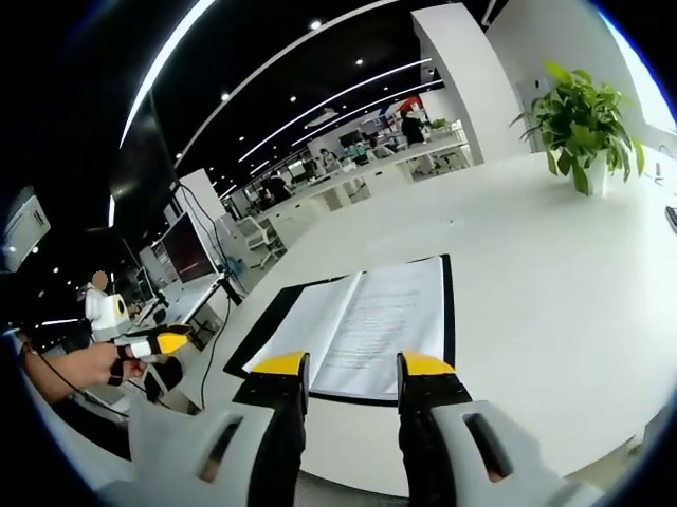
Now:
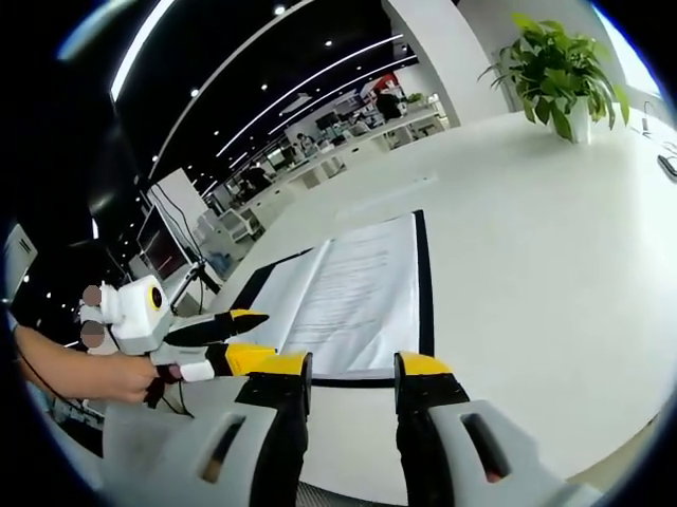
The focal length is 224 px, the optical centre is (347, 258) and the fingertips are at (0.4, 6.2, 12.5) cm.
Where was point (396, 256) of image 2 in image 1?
[425, 297]
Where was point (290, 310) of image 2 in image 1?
[326, 335]
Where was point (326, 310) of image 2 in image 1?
[362, 339]
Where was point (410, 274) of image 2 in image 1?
[438, 315]
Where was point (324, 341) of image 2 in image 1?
[362, 367]
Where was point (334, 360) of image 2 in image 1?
[373, 384]
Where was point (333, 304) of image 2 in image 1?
[369, 335]
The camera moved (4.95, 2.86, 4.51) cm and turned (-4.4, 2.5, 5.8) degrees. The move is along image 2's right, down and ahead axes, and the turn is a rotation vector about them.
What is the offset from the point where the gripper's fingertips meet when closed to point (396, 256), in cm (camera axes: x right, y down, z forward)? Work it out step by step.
In image 1: (425, 297)
Lens distortion: too large to triangulate
Depth by eye: about 32.2 cm
Right of the camera = (x - centre x) * depth / focal length = (396 - 347) * 32.2 / 224 = 7.0 cm
Down from the camera = (y - centre y) * depth / focal length = (256 - 258) * 32.2 / 224 = -0.3 cm
Offset = (right, down, depth) - fingertips = (7.0, -0.3, 32.2) - (0.4, 6.2, 12.5) = (6.6, -6.5, 19.7) cm
Between the fingers? no
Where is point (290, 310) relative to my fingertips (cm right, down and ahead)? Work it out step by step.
In image 1: (326, 335)
Lens distortion: small
Without the rotation = (326, 335) rotated by (4.4, -2.5, -5.8) degrees = (324, 319)
Disparity in x = 324 - 290 = 34 px
Pixels from centre = 324 - 347 = -23 px
Depth = (focal length * move right - pixels from centre * move ahead) / disparity = (224 * 4.95 - (-23) * 4.51) / 34 = (1108.8 - (-103.73)) / 34 = 1212.53 / 34 = 35.7 cm
Right of the camera: about -9.5 cm
Down from the camera: about 8.6 cm
Offset = (right, down, depth) - fingertips = (-9.5, 8.6, 35.7) - (0.4, 6.2, 12.5) = (-9.9, 2.4, 23.2) cm
Between the fingers? no
